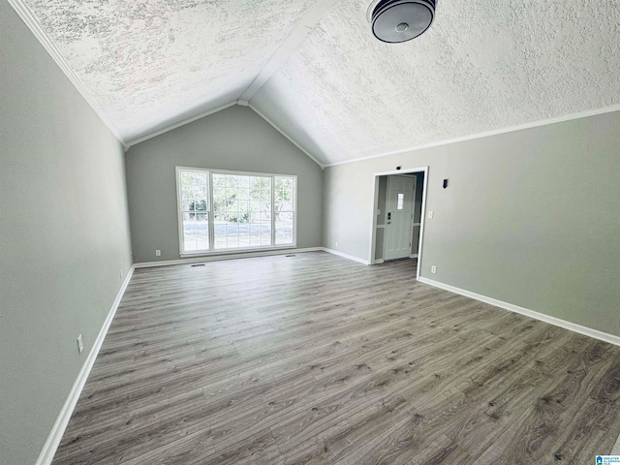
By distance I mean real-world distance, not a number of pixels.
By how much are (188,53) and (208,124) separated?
10.8 ft

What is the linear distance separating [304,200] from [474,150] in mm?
4137

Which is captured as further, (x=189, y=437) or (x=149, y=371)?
(x=149, y=371)

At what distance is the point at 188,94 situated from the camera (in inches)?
142

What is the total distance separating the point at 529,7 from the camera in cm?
214

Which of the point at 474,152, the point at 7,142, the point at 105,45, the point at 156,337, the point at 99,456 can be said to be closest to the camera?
the point at 7,142

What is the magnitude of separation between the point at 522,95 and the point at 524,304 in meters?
2.57

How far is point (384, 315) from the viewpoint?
10.4 feet

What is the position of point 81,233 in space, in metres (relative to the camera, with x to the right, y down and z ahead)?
(-1.85, 0.01, 2.04)

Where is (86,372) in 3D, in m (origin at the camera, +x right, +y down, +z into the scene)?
(-1.74, 1.09, 1.96)

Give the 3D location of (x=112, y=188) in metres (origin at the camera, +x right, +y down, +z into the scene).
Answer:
(-2.69, -0.60, 3.43)

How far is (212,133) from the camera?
5574 millimetres

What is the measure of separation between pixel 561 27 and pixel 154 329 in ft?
15.8

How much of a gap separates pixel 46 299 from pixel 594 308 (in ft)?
15.7

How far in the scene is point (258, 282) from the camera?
4.36 m

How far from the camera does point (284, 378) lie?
2.00 meters

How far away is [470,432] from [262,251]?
544 cm

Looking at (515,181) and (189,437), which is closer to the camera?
(189,437)

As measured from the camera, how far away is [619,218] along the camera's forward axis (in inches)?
101

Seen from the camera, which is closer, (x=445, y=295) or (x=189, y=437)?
(x=189, y=437)

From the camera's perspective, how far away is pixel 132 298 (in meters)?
3.53

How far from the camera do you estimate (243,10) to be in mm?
2207

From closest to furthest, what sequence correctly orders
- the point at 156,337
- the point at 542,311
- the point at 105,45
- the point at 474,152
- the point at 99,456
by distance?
the point at 99,456 < the point at 105,45 < the point at 156,337 < the point at 542,311 < the point at 474,152
